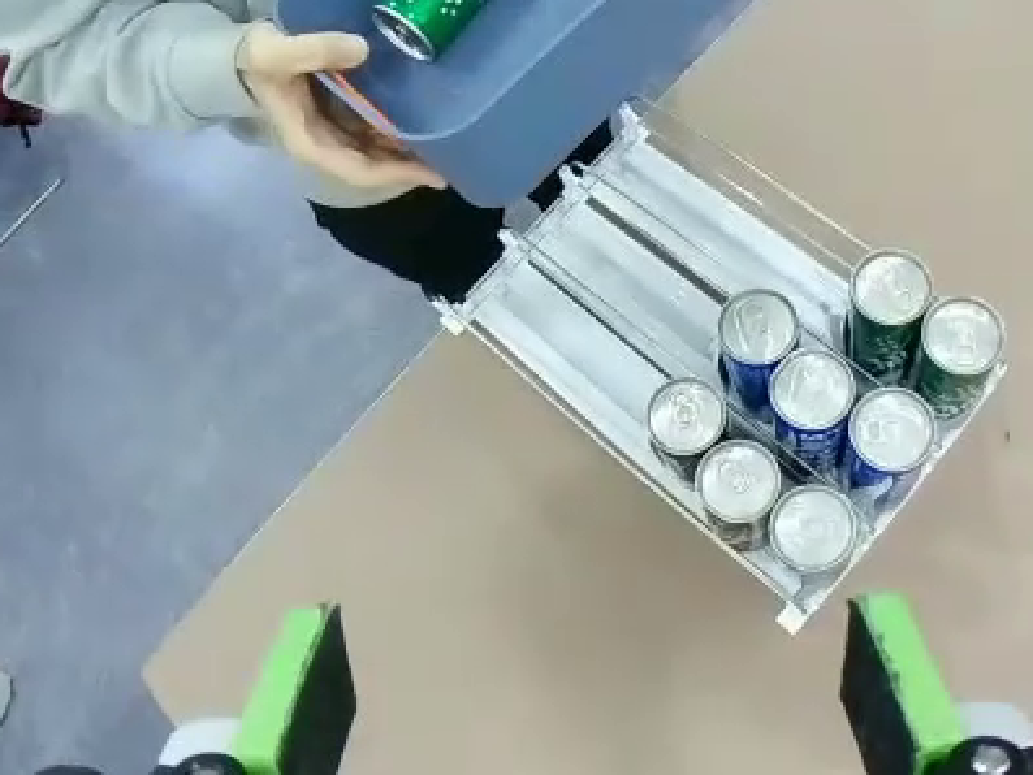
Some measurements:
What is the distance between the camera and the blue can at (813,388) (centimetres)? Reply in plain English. Relative to the camera, the blue can at (813,388) sits at a depth of 55.1 centimetres.
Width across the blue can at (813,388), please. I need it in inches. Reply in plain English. From the image, the width of the blue can at (813,388) is estimated at 1.8 inches.
